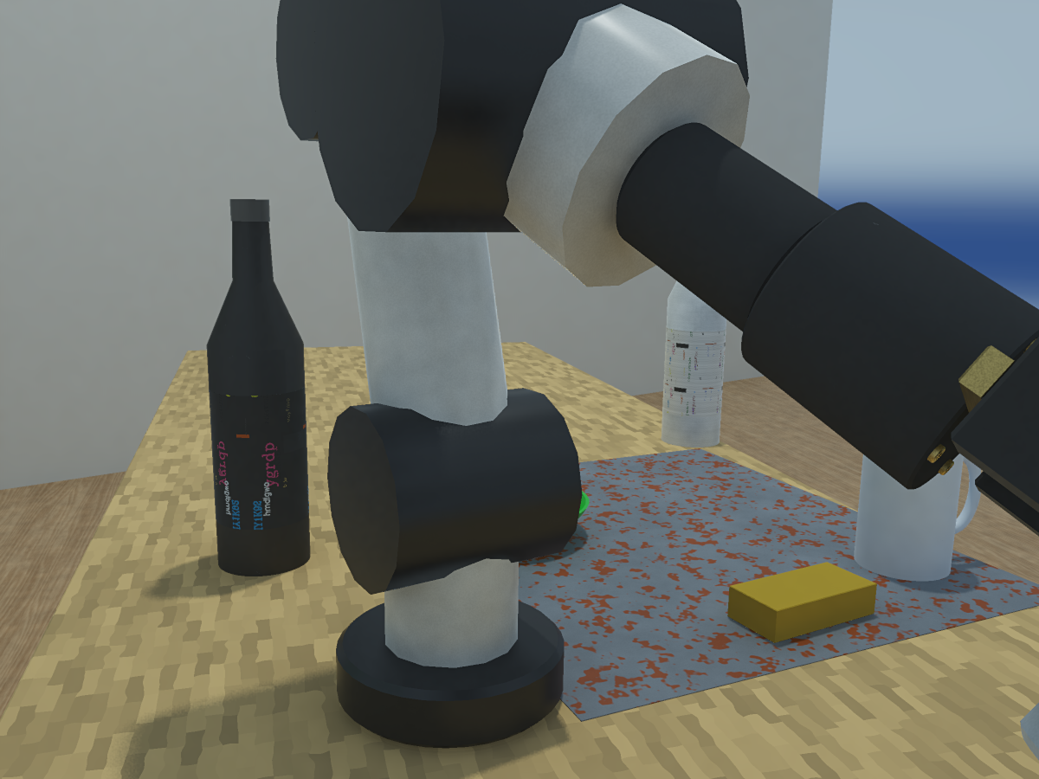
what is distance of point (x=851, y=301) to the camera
I'd say 226 millimetres.
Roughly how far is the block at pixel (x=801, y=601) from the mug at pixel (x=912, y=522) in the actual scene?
Straight line: 157 millimetres.
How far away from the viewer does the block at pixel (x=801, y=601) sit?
That's 642 millimetres.
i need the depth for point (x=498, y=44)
About 256 millimetres from the camera.
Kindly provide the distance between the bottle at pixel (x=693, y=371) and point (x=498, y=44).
My estimate is 916 millimetres.
